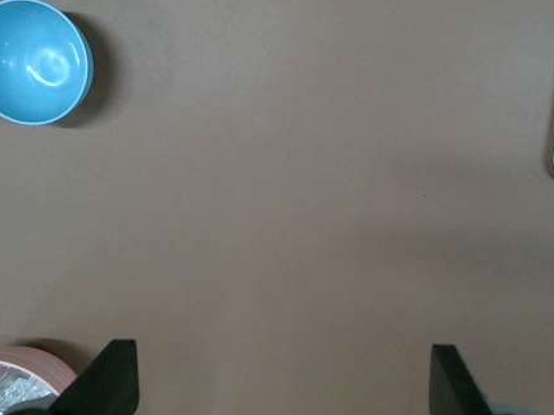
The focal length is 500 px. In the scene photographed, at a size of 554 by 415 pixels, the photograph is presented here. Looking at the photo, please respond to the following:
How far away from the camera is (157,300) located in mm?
658

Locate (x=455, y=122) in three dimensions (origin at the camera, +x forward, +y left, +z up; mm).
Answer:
(577, -215, 102)

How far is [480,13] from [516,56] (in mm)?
67

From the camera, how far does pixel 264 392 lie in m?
0.673

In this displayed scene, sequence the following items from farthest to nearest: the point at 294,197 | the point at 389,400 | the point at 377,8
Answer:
1. the point at 389,400
2. the point at 294,197
3. the point at 377,8

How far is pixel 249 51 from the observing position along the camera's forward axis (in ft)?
1.903

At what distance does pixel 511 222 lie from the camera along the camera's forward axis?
1.958 feet

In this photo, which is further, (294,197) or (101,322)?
(101,322)

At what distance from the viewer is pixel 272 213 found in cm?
62.0

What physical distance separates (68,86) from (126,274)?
241mm

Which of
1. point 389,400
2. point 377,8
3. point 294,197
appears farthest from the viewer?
point 389,400

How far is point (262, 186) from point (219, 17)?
0.205 metres

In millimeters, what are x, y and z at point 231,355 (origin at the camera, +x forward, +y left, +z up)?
(666, 58, -193)

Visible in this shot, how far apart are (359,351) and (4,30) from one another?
1.864ft

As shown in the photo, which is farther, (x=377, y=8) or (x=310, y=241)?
(x=310, y=241)

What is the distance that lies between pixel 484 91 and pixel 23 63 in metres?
0.539

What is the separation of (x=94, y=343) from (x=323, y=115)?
1.382ft

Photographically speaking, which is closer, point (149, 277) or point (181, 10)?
point (181, 10)

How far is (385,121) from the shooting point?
58.4 centimetres

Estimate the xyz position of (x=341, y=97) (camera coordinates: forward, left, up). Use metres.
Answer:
(0.582, -0.077, 0.131)

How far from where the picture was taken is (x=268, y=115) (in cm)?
59.4

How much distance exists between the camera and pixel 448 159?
587 millimetres

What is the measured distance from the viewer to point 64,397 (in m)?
0.123
